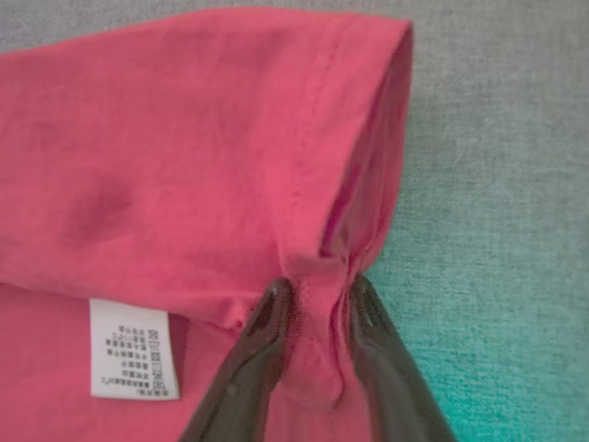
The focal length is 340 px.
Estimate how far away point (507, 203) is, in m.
0.096
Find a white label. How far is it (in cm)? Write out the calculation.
Position in the image: (133, 349)
Edge pixels: (133, 306), (135, 399)
Size in the image = √((135 − 133)² + (399 − 306)²) = 93 px
Physical size ≈ 2.7 cm
Depth = focal length × physical size ÷ size in the image = 340 × 2.7 ÷ 93 = 9.9 cm
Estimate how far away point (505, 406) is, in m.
0.091
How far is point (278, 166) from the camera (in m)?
0.091
